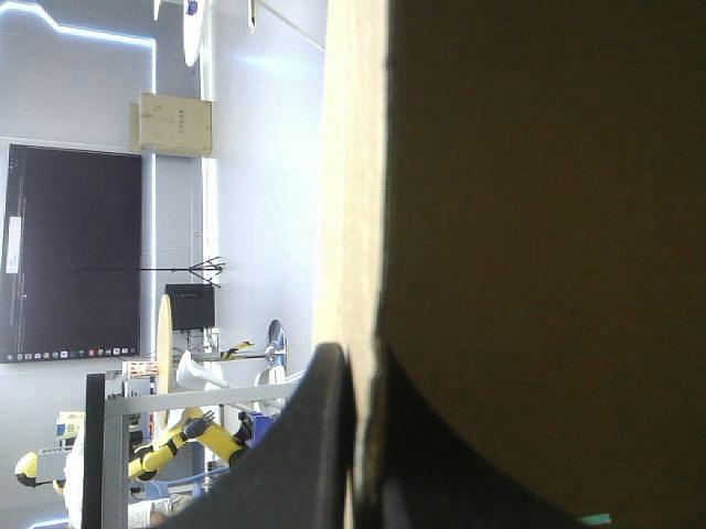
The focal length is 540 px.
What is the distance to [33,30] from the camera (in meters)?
4.005

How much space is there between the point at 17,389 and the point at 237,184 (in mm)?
2040

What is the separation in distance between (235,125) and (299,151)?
43.59 inches

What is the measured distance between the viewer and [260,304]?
304.7 centimetres

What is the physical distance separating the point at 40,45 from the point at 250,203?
7.135ft

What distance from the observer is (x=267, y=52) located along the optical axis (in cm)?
309.0

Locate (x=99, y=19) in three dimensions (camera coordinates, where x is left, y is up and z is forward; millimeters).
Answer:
(1886, 1660, 4185)

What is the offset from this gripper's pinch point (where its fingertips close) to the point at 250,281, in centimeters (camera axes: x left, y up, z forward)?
(57.5, -23.0, 308.8)

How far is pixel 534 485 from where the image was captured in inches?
6.15

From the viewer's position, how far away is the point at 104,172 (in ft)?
13.218

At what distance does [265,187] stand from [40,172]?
6.177 ft

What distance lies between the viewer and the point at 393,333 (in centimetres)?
15.5

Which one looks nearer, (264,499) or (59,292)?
(264,499)

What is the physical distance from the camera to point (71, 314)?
3.855 m

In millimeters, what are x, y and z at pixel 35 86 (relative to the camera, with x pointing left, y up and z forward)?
(2244, 1086, 3959)

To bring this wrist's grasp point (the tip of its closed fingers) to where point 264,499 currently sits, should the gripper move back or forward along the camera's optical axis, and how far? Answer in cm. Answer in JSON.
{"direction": "back", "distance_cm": 5.7}

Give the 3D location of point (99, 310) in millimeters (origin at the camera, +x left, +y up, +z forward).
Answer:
(1775, -522, 3927)

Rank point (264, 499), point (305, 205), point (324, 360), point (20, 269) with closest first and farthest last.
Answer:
1. point (264, 499)
2. point (324, 360)
3. point (305, 205)
4. point (20, 269)

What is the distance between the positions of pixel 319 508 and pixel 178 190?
4.327 meters

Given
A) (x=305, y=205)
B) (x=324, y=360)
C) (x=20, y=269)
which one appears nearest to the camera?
(x=324, y=360)

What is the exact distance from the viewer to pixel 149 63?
4276 millimetres

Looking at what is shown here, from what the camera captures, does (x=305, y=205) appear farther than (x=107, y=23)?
No

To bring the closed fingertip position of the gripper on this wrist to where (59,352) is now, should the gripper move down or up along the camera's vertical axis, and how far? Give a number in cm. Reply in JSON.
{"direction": "down", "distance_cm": 76.1}

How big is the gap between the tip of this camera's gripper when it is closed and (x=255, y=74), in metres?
3.352

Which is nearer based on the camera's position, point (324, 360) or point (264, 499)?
point (264, 499)

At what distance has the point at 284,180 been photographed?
9.258ft
